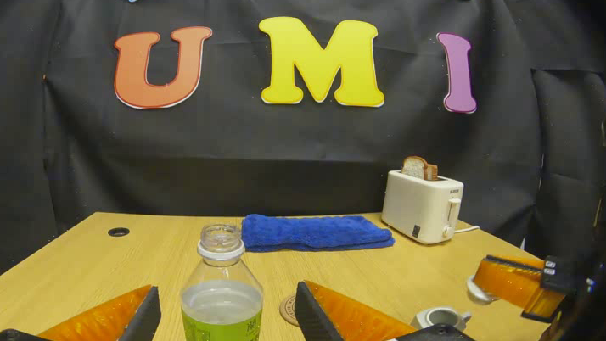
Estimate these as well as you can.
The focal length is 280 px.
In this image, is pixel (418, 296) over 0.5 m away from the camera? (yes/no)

no

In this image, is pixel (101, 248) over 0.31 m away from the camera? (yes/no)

yes

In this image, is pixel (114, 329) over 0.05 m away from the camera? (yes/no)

yes

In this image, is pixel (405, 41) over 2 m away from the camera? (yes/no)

no

